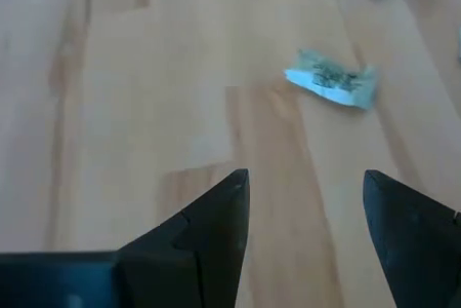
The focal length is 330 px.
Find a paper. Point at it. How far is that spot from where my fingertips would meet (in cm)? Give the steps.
Where the fingertips would meet: at (308, 184), depth: about 11.0 cm
Paper: at (343, 86), depth: about 19.2 cm
Ahead = object depth - fingertip depth = 19.2 - 11.0 = 8.2 cm
Right of the fingertips: about 2.8 cm
Down from the fingertips: about -4.2 cm
Distance = sqrt(ahead^2 + right^2 + down^2) = sqrt(8.2^2 + 2.8^2 + (-4.2)^2) = 9.6 cm
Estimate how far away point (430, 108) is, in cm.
19.4
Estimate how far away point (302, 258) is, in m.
0.16
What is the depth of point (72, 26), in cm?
23.1
